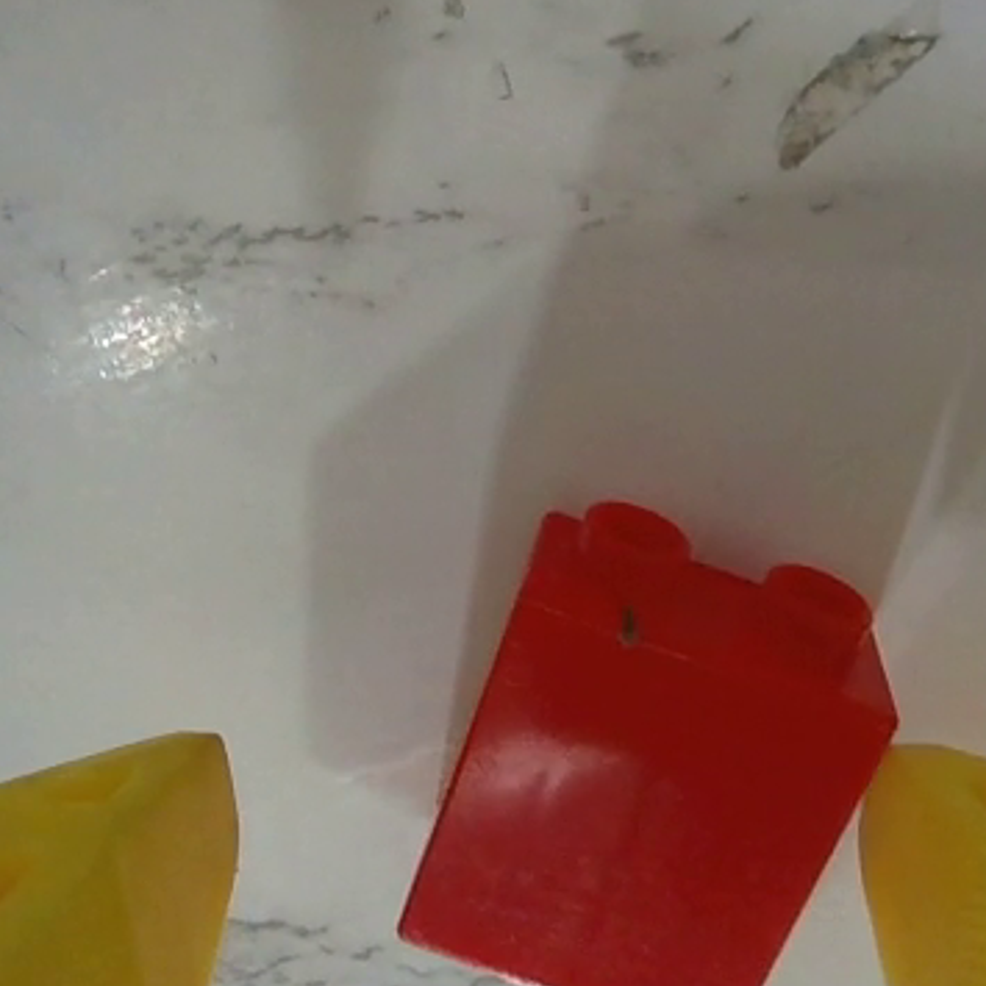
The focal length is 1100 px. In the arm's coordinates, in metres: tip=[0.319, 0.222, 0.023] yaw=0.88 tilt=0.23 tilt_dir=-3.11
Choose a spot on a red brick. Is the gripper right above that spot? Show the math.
Red brick: at (656, 784)
Where the gripper would land: (550, 797)
Gap right in the image ≈ 0.009 m
Gap up in the image ≈ 0.003 m
Image right, in the arm's axes = (cos(yaw), sin(yaw)) = (cos(0.88), sin(0.88)) = (0.637, 0.771)
Image up, in the arm's axes = (-sin(yaw), cos(yaw)) = (-0.771, 0.637)
Move = gap right × image right + gap up × image up = 0.009 × (0.637, 0.771) + 0.003 × (-0.771, 0.637) = (0.003, 0.009) m
New position = tip + move = (0.319, 0.222) + (0.003, 0.009) = (0.322, 0.231) m
Distance to move = √(0.003² + 0.009²) = 0.009 m
Lined up (within 0.02 m)? 0.009 < 0.02, so yes
